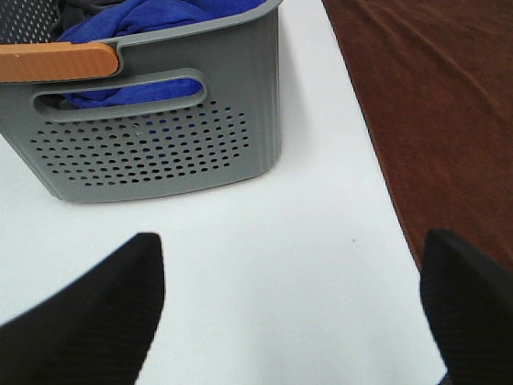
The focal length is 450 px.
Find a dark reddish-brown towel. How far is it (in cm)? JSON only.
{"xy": [465, 54], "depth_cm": 57.8}
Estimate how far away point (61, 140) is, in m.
0.362
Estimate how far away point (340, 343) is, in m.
0.350
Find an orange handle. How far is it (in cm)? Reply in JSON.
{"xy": [60, 61], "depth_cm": 28.6}
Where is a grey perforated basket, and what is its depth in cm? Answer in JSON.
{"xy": [213, 137], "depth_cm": 38.5}
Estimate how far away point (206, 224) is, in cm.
42.3
